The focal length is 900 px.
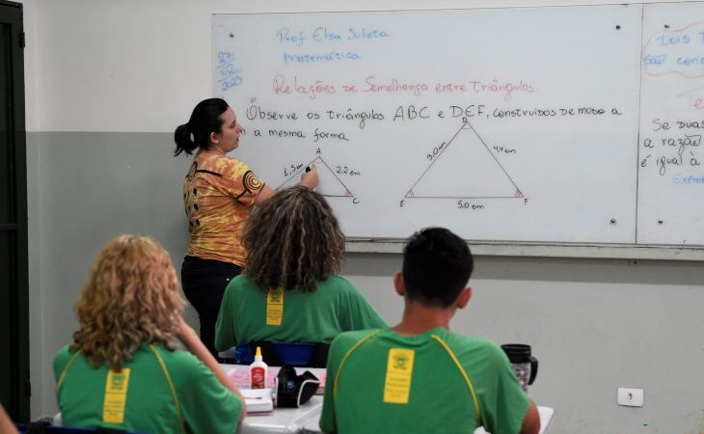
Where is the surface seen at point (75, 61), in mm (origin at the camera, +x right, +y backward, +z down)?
(-1506, -4930, -849)

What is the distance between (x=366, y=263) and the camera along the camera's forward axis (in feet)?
15.2

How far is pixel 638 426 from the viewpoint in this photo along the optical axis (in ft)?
14.4

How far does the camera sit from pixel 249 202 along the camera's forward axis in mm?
4344

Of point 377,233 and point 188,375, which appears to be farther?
point 377,233

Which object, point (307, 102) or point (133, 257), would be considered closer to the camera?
point (133, 257)

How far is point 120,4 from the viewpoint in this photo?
4848mm

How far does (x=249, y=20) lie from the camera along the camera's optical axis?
465 centimetres

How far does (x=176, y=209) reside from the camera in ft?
15.9

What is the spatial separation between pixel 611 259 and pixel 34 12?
3.32 m

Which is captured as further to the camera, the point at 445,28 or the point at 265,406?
the point at 445,28

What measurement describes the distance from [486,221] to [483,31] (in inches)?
36.3

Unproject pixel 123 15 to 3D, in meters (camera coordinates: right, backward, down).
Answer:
(-1.22, -4.84, -1.08)

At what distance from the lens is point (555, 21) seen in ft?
14.1

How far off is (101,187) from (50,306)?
745 millimetres

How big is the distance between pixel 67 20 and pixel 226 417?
3.27m

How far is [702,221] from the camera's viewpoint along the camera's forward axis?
4.20m

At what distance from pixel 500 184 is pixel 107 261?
2512 millimetres

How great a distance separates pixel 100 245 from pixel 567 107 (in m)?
2.60

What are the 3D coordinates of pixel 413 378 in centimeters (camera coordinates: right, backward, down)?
(14, -207, 37)

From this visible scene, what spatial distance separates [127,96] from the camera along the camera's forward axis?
15.9 feet
